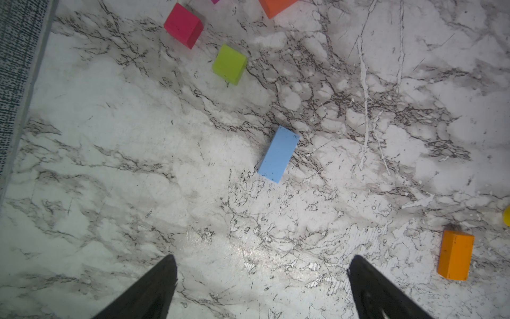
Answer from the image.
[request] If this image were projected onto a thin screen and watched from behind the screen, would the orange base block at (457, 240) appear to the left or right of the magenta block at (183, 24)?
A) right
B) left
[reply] B) left
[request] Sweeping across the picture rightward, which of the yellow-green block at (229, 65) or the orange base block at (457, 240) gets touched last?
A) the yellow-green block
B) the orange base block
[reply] B) the orange base block
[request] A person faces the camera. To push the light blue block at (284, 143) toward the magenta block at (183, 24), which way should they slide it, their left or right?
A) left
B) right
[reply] B) right
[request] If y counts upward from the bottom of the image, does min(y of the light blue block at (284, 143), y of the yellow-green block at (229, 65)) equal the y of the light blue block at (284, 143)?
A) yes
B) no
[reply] A) yes
